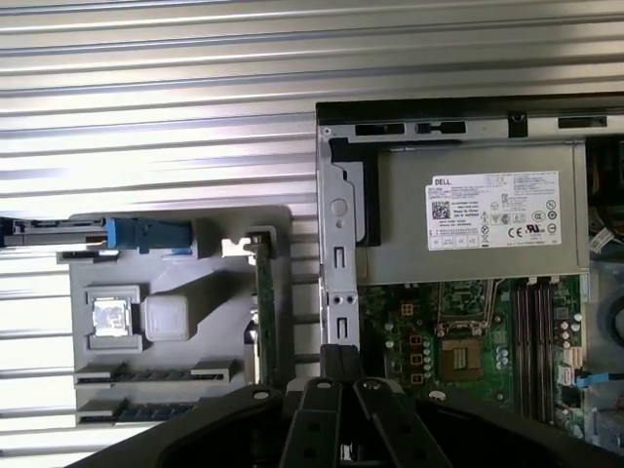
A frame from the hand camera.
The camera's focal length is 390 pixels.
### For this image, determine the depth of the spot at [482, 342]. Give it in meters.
About 0.363 m

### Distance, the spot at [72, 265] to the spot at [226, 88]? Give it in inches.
About 9.0 in

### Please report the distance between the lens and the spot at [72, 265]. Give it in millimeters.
About 371 mm

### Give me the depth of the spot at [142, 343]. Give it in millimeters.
About 365 mm

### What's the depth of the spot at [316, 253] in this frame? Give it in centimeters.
About 37.8 cm

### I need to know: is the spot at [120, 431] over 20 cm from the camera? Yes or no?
Yes

